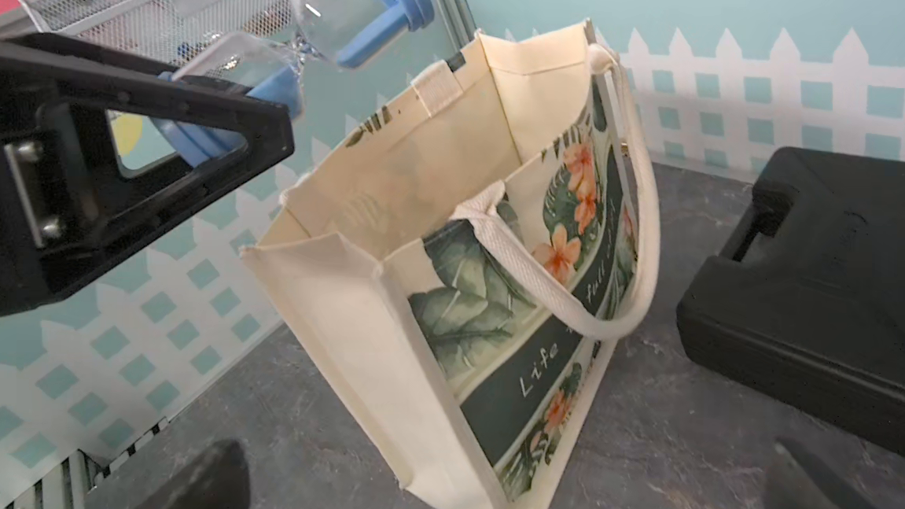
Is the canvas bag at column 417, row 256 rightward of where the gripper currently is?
No
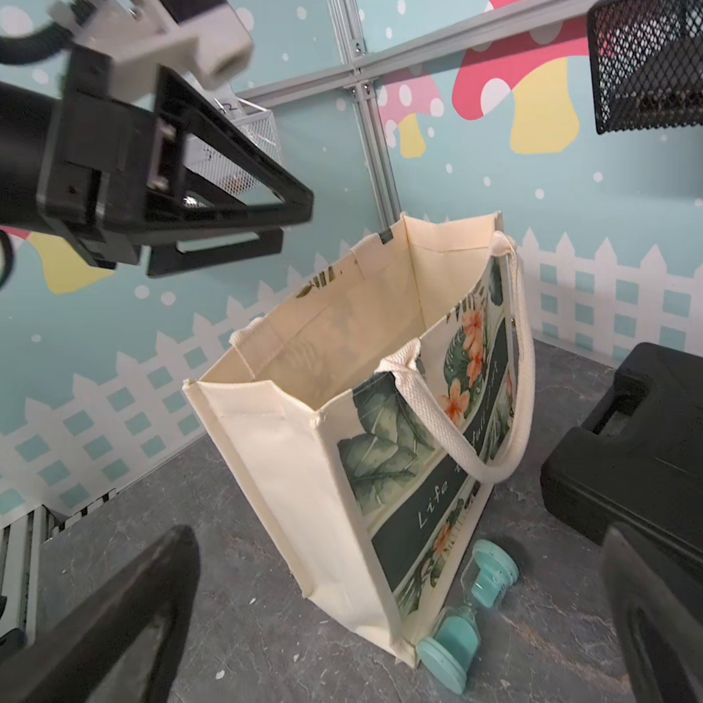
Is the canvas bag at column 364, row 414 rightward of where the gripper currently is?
No
